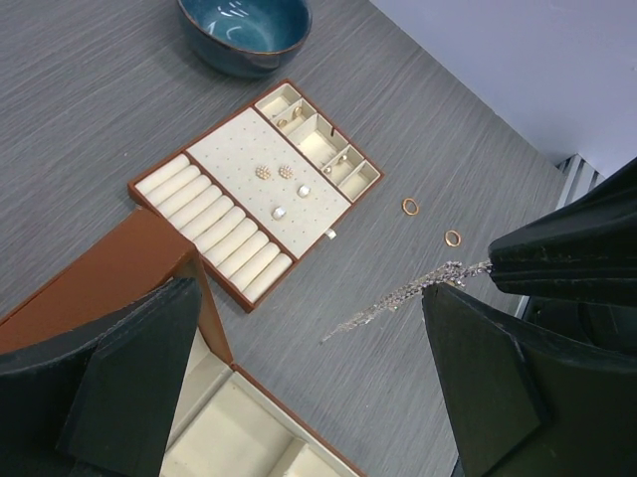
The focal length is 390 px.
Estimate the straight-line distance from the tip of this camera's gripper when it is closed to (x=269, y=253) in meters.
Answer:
0.217

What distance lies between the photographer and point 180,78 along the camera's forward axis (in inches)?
16.37

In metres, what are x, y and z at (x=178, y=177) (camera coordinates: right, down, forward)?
(-0.129, -0.058, 0.357)

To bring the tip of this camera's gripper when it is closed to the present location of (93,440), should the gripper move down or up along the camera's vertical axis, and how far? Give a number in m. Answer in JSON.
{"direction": "down", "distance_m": 0.023}

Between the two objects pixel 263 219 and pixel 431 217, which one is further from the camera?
pixel 431 217

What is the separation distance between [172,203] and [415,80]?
15.11 inches

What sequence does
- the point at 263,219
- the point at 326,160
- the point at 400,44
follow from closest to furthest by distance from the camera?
the point at 263,219 → the point at 326,160 → the point at 400,44

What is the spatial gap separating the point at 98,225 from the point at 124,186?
44 millimetres

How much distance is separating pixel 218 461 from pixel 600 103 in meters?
0.648

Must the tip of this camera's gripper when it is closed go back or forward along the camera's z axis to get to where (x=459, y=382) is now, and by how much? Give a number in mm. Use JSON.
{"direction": "back", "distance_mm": 35}

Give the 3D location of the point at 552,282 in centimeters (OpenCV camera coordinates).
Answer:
(5.9, 1.1, 9.9)

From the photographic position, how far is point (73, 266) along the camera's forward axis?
0.415 feet

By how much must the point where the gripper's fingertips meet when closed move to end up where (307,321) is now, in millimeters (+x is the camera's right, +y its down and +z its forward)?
(-9, 59, 225)

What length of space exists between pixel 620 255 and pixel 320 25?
0.527 meters

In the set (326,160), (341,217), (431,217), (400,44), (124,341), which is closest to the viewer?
(124,341)

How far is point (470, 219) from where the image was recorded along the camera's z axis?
0.494 metres

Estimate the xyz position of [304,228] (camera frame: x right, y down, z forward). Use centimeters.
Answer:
(-1.5, -1.2, 38.0)

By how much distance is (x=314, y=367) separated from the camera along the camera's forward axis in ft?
1.188

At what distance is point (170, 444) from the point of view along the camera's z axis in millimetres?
253

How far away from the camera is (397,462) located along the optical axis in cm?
35.9

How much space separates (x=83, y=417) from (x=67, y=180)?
33.1 centimetres

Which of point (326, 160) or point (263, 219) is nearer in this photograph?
point (263, 219)

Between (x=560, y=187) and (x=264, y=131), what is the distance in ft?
1.504

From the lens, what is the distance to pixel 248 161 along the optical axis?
0.385 metres

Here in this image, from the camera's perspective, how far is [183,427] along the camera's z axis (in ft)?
0.848

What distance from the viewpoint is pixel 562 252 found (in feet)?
0.307

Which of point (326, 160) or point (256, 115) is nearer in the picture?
point (256, 115)
